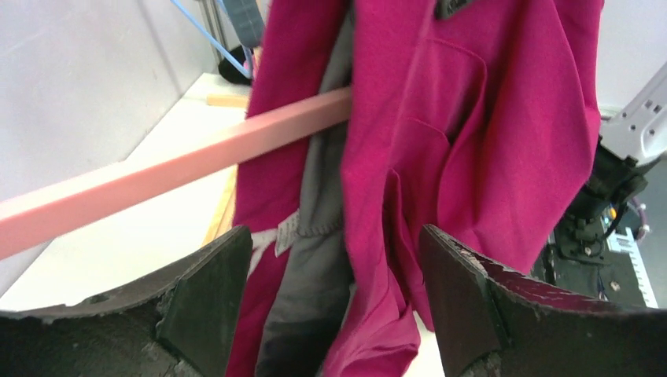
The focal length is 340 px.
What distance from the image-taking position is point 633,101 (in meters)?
0.40

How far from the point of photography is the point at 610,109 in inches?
28.28

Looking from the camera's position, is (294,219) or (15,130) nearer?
(294,219)

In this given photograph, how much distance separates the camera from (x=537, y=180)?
20.2cm

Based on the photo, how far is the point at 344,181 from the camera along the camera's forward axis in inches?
4.73

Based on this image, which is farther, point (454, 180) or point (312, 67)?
point (454, 180)

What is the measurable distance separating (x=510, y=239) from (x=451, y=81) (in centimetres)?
11.0

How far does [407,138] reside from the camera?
20.6 centimetres

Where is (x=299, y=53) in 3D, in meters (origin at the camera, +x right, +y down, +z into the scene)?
(-0.014, -0.047, 0.118)

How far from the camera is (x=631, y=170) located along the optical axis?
1.378 feet

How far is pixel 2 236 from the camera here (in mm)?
96

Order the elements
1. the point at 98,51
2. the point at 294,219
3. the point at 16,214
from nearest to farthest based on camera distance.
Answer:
the point at 16,214 → the point at 294,219 → the point at 98,51

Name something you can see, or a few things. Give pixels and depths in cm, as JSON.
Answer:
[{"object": "hanging skirt", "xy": [472, 118], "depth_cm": 20.0}]

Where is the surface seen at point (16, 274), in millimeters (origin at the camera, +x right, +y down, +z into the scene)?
(-455, 120, 477)

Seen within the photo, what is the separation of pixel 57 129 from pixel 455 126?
1.856 ft

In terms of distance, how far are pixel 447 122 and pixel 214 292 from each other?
160 mm

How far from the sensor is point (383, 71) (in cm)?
10.5

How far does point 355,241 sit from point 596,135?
16.5 centimetres
